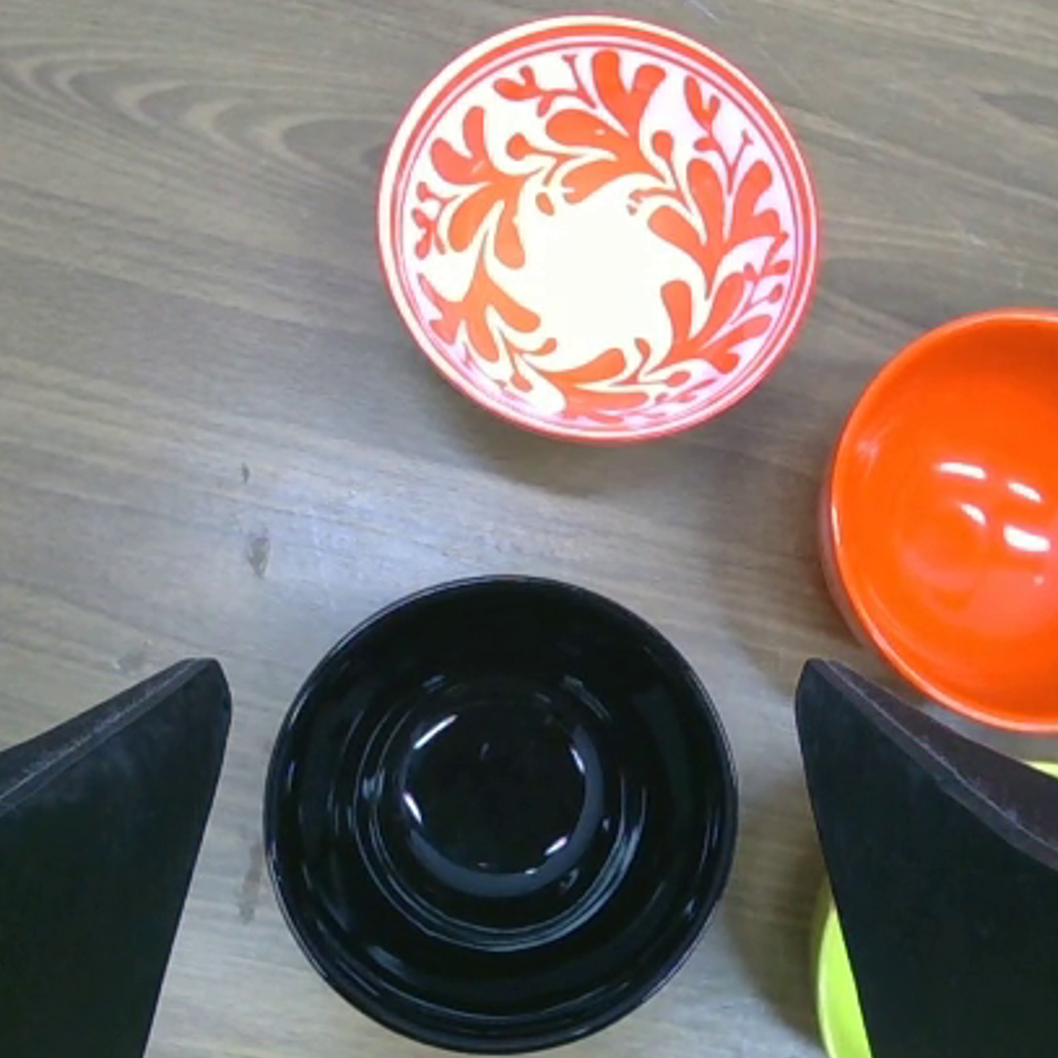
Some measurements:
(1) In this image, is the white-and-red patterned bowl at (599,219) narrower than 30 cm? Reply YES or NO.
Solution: YES
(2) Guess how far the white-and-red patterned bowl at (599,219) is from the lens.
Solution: About 30 cm
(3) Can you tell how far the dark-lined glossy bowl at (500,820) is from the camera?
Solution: About 28 cm
